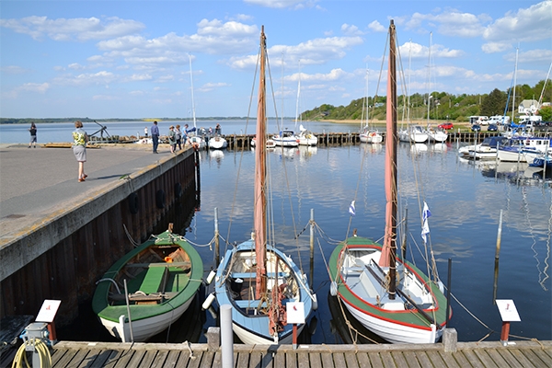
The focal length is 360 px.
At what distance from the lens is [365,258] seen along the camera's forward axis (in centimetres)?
1312

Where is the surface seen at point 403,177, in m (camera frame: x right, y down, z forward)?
(13.09, -0.71, 36.94)

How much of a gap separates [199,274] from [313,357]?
535 centimetres

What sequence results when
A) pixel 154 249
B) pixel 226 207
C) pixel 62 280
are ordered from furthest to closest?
pixel 226 207
pixel 154 249
pixel 62 280

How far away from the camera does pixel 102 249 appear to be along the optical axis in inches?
470

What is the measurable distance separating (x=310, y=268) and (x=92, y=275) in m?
7.41

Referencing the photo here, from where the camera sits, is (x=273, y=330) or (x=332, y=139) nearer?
(x=273, y=330)

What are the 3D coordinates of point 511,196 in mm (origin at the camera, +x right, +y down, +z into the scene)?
(17584, 929, 26906)

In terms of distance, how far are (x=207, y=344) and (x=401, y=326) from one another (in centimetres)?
457

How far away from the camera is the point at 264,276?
9.62 metres

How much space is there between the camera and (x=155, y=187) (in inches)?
821

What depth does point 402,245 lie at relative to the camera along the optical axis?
1282 centimetres

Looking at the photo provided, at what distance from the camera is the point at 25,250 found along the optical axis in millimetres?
7715

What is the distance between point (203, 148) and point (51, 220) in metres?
60.3

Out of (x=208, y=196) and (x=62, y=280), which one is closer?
(x=62, y=280)

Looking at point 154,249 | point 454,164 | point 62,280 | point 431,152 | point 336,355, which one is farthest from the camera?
point 431,152

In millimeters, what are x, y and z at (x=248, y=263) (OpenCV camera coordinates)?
(-959, 2812, 12711)

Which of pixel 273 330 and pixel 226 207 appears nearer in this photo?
pixel 273 330

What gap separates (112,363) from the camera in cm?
679

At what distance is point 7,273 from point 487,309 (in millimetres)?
13227

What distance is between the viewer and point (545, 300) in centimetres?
1227

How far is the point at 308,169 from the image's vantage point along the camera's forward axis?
1654 inches

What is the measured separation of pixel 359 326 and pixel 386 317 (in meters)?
2.17
